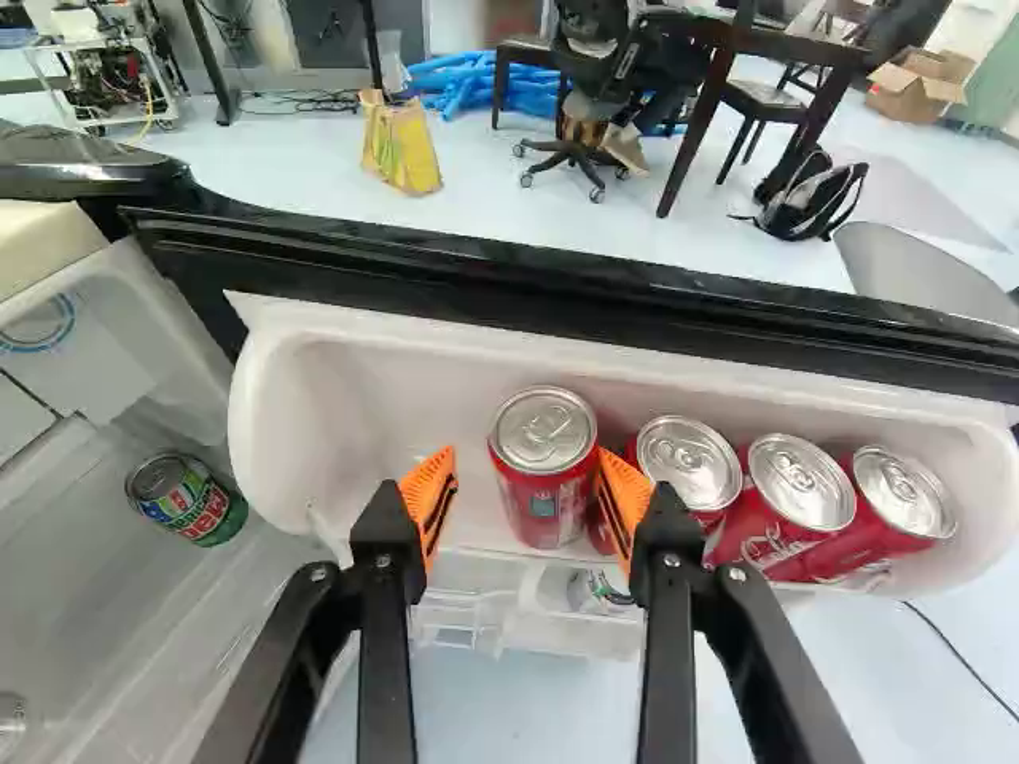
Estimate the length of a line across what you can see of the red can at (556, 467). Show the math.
Actual size: about 4.7 cm
Endpoints: (495, 467), (594, 467)
Apparent size = 594 - 495 = 99 px
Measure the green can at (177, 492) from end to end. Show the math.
Actual size: about 11.9 cm
Endpoints: (140, 466), (236, 533)
Apparent size = sqrt((236 - 140)^2 + (533 - 466)^2) = 117 px
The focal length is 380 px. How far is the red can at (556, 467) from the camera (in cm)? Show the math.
Distance = focal length * actual size / apparent size = 380 * 4.7 / 99 = 18.0 cm
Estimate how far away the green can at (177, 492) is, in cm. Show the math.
Distance = focal length * actual size / apparent size = 380 * 11.9 / 117 = 38.6 cm
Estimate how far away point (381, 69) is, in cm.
241.4
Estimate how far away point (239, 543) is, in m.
0.433
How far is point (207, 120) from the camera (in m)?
2.116
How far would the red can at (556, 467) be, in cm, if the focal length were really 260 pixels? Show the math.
Distance = focal length * actual size / apparent size = 260 * 4.7 / 99 = 12.3 cm
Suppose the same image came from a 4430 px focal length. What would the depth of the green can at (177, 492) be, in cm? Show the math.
Distance = focal length * actual size / apparent size = 4430 * 11.9 / 117 = 450.6 cm
